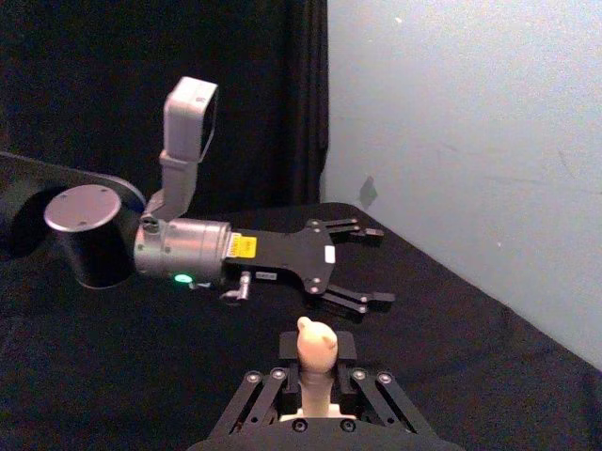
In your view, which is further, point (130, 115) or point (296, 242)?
point (130, 115)

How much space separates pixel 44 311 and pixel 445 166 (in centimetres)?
59.2

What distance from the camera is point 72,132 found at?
0.768 m

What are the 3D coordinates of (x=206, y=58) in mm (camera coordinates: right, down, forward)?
(-205, -372, 819)

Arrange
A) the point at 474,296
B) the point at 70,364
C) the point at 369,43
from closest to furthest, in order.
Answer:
the point at 70,364 → the point at 474,296 → the point at 369,43

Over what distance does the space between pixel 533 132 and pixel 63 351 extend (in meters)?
0.586

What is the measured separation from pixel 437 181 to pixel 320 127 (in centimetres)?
41.2

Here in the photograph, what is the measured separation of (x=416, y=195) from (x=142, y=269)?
1.580ft

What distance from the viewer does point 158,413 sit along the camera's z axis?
331mm

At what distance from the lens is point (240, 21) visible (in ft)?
2.690

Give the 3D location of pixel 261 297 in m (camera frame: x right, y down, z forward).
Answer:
(-0.052, 0.099, 0.512)

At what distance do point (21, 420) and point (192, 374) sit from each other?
145mm

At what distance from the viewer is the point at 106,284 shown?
335 millimetres

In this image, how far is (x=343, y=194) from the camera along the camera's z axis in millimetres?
898

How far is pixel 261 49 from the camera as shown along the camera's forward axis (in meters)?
0.858

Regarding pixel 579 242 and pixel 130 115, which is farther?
pixel 130 115

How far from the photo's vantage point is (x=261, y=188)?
982 mm

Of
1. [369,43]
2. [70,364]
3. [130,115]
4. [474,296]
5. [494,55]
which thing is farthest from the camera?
[130,115]

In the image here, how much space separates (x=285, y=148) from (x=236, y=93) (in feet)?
0.601

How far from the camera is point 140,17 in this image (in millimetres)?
745

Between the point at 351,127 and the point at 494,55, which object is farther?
the point at 351,127

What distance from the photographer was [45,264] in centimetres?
57.1

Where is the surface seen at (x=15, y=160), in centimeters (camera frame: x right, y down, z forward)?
(-25.5, -5.9, 33.0)
